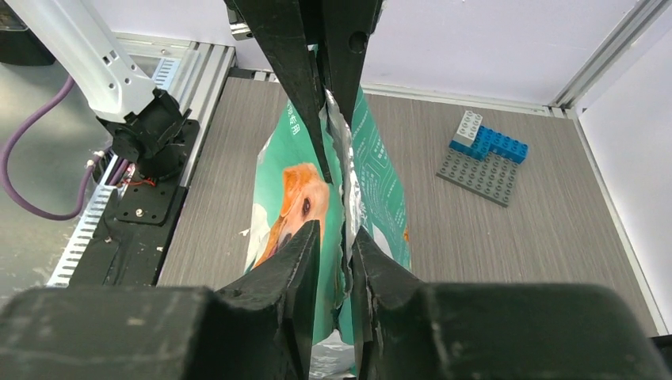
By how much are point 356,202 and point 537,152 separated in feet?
2.094

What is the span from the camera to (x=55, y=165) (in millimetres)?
525

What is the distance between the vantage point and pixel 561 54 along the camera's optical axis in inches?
26.27

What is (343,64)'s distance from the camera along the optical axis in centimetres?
14.1

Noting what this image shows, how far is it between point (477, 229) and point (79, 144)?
655 millimetres

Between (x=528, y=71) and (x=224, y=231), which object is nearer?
(x=224, y=231)

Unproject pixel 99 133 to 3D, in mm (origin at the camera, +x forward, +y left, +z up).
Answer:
(564, 396, 96)

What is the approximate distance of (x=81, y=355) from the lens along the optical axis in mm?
30

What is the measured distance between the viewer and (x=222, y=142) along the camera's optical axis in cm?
58.2

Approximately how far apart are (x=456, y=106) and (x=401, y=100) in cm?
11.3

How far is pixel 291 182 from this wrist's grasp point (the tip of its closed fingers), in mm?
111

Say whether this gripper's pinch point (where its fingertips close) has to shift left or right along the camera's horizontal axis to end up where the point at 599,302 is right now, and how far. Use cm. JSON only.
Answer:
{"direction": "right", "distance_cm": 2.9}

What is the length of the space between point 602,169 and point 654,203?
115 millimetres

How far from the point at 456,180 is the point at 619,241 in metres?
0.281

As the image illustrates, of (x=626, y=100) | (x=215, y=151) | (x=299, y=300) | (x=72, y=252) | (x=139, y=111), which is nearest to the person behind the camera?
(x=299, y=300)

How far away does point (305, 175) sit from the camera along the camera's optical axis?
0.758 feet

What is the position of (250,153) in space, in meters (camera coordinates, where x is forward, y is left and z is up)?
(0.576, 0.147, 0.062)

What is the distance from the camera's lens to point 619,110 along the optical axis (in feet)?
2.049

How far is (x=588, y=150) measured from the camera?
0.662 metres

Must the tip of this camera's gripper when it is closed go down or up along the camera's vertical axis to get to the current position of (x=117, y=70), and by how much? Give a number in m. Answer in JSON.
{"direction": "up", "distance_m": 0.151}

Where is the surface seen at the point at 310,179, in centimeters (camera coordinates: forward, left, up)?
(22.4, 1.8, 0.8)

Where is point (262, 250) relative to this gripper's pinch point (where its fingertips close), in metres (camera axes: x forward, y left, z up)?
(0.138, 0.060, -0.033)

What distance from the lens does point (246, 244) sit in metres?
0.493

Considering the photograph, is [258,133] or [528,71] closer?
[258,133]

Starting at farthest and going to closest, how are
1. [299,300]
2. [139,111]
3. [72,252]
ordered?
[72,252] > [139,111] > [299,300]

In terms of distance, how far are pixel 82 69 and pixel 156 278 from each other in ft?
0.876
